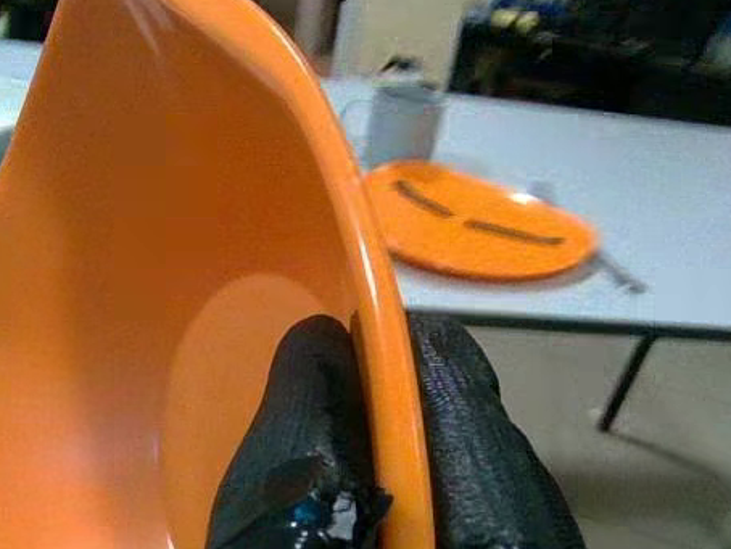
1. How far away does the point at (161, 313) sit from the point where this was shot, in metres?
0.170 m
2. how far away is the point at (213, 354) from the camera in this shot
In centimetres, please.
15.7 cm
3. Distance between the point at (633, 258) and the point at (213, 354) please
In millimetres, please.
562 mm
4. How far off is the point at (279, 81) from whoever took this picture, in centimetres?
8.2 cm
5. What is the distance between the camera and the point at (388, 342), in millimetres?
65 mm
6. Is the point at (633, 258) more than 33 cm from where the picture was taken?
yes
